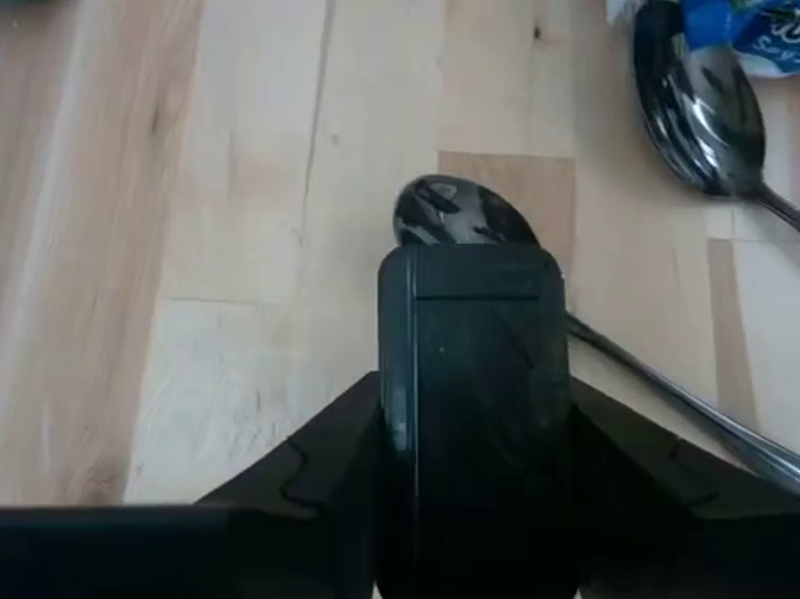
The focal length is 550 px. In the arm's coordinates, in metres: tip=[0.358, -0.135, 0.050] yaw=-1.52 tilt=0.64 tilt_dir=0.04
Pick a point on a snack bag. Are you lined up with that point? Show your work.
Snack bag: at (797, 31)
Going straight down, the gripper lands at: (470, 395)
Offset right in the picture ≈ 0.106 m
Offset up in the picture ≈ 0.113 m
Picture right, in the arm's axes = (cos(yaw), sin(yaw)) = (cos(-1.52), sin(-1.52)) = (0.051, -0.999)
Picture up, in the arm's axes = (-sin(yaw), cos(yaw)) = (0.999, 0.051)
Move = offset right × picture right + offset up × picture up = 0.106 × (0.051, -0.999) + 0.113 × (0.999, 0.051) = (0.118, -0.100) m
Target = tip + move = (0.358, -0.135) + (0.118, -0.100) = (0.476, -0.235) m
Distance to move = √(0.118² + (-0.100)²) = 0.155 m
Lined up (within 0.02 m)? 0.155 ≥ 0.02, so no
